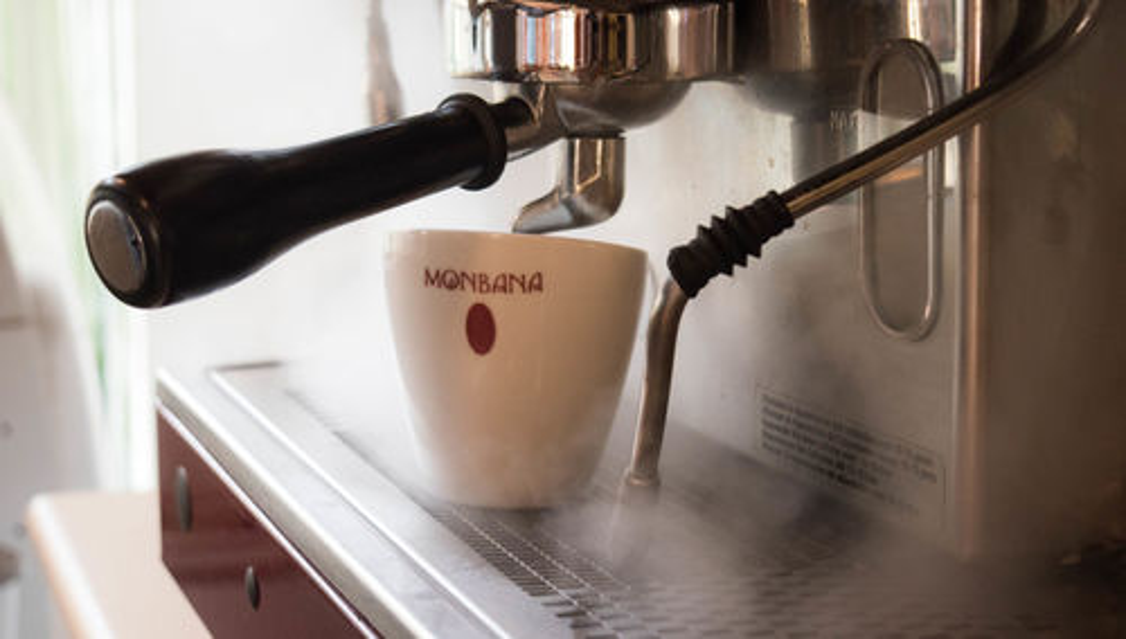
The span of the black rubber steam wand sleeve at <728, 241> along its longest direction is 3.9 cm.
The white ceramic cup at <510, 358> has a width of 8.6 cm.
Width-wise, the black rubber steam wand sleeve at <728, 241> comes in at 1.7 cm.
